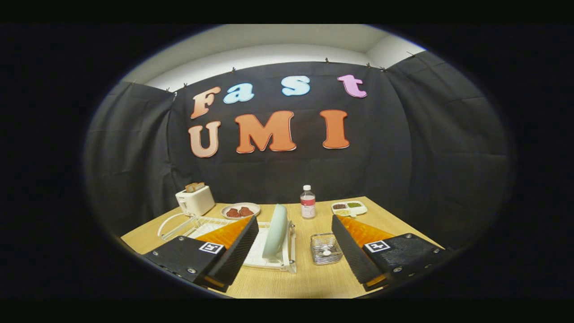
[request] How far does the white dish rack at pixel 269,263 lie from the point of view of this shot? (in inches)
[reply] About 11.3 in.
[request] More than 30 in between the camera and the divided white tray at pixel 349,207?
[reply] No.
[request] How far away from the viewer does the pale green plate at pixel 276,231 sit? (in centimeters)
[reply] About 26.7 cm.
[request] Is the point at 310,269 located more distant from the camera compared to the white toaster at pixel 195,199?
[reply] No.
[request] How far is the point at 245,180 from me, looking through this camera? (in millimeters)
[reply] About 806 mm.
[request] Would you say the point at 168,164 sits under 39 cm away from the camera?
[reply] No.
